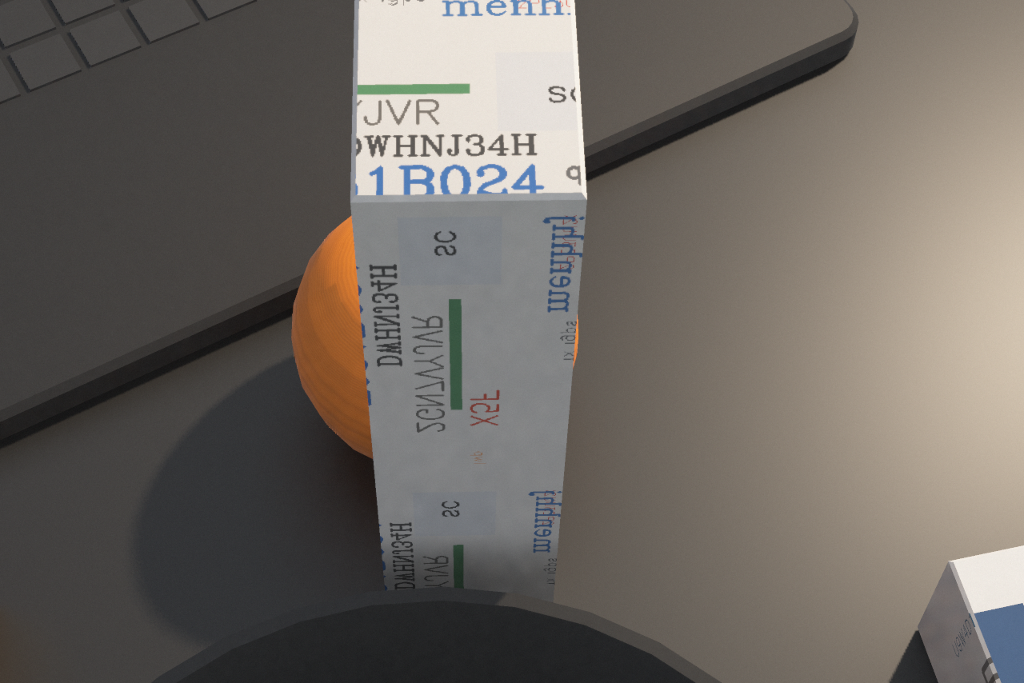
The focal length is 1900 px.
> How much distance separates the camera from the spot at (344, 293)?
0.457 meters or so.
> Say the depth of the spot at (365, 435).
The camera is 0.465 meters from the spot at (365, 435).
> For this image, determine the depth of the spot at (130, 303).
0.514 meters.
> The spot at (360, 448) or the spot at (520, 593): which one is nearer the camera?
The spot at (520, 593).
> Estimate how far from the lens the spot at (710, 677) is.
Depth: 0.369 meters.
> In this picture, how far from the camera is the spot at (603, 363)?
0.520 meters.
